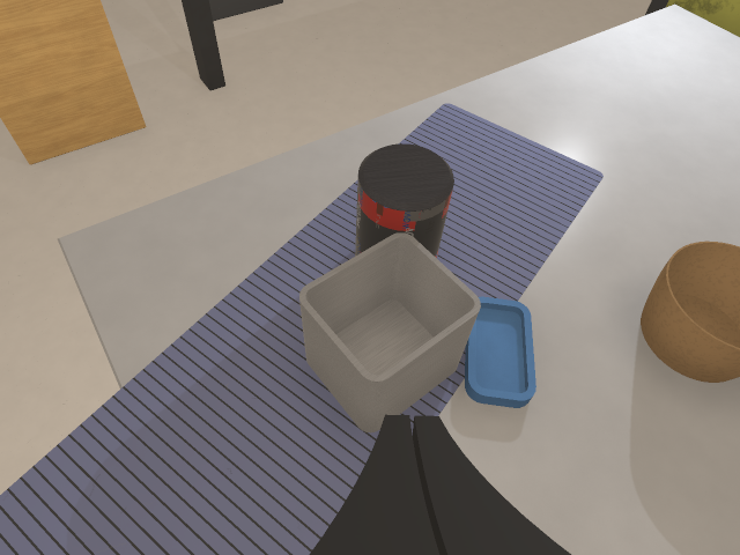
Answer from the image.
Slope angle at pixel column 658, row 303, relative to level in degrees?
Approximately 84°
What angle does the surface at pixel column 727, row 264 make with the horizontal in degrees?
Approximately 84°
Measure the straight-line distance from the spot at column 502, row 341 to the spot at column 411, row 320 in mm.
Approximately 77 millimeters
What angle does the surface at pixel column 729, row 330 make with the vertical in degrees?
Approximately 90°
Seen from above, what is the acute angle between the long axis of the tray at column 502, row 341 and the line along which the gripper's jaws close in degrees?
Approximately 84°
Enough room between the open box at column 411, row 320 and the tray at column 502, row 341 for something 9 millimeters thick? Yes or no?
No
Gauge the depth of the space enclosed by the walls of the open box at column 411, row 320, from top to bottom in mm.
Approximately 83 millimeters
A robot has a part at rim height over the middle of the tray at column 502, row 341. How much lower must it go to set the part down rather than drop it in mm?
Approximately 8 millimeters
